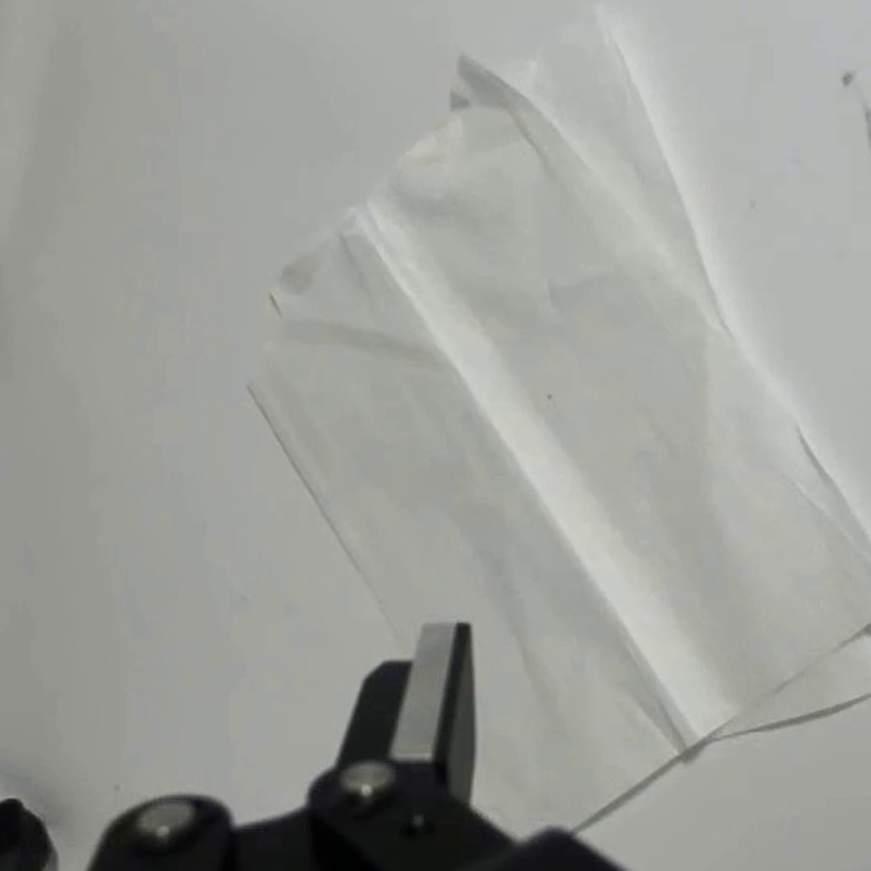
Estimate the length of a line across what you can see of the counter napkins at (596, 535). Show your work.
True size ≈ 20.2 cm
Edge pixels: (406, 152), (700, 745)
Size in pixels = sqrt((700 - 406)^2 + (745 - 152)^2) = 662 px
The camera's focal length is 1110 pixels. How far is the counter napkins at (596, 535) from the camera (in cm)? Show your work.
Depth = focal length * true size / size in pixels = 1110 * 20.2 / 662 = 33.9 cm
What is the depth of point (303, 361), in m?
0.38
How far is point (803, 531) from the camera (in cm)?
28.1
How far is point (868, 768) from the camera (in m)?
0.28
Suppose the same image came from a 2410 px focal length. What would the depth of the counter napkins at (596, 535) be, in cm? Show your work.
Depth = focal length * true size / size in pixels = 2410 * 20.2 / 662 = 73.5 cm
